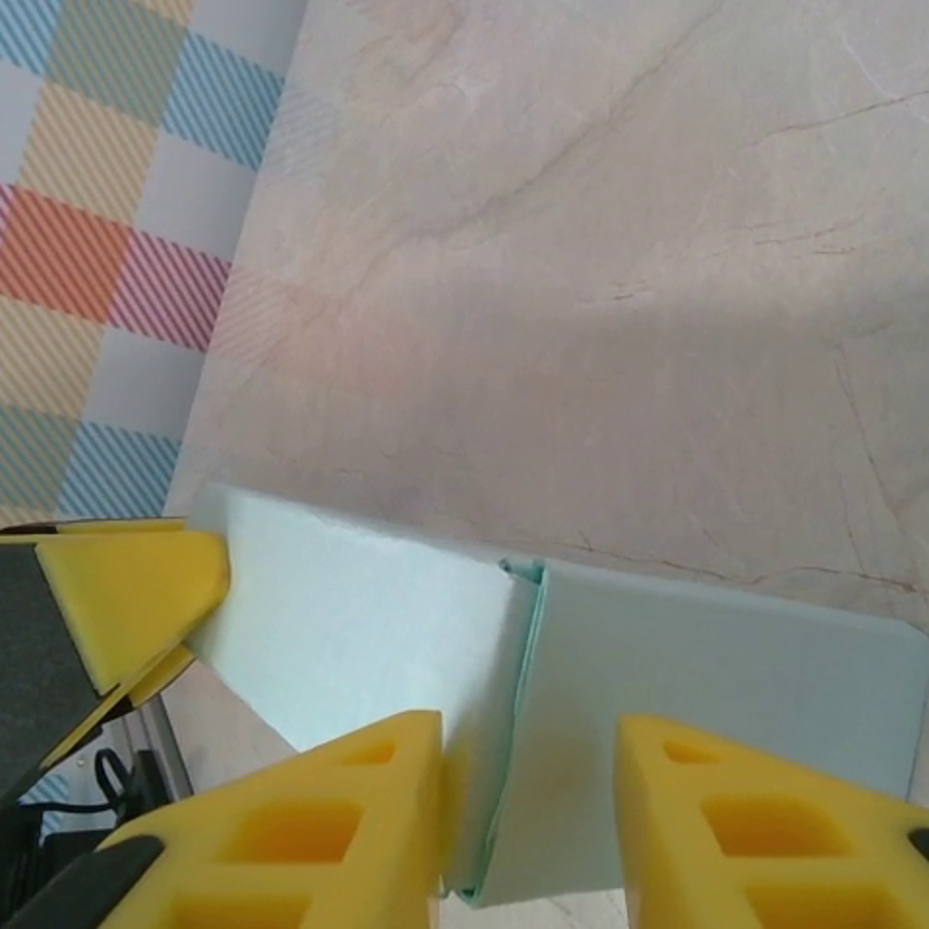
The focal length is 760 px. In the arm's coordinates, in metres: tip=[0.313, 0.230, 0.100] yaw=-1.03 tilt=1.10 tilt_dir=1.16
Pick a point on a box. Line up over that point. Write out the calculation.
Box: pixel (724, 686)
Spot straight below the gripper: (544, 753)
Error right in the picture ≈ 0.002 m
Error up in the picture ≈ 0.009 m
Picture right, in the arm's axes = (cos(yaw), sin(yaw)) = (cos(-1.03), sin(-1.03)) = (0.515, -0.857)
Picture up, in the arm's axes = (-sin(yaw), cos(yaw)) = (0.857, 0.515)
Move = error right · picture right + error up · picture up = 0.002 · (0.515, -0.857) + 0.009 · (0.857, 0.515) = (0.009, 0.003) m
Goal = tip + move = (0.313, 0.230) + (0.009, 0.003) = (0.322, 0.233) m
Distance to move = √(0.009² + 0.003²) = 0.009 m
Already lined up (within 0.02 m)? 0.009 < 0.02, so yes
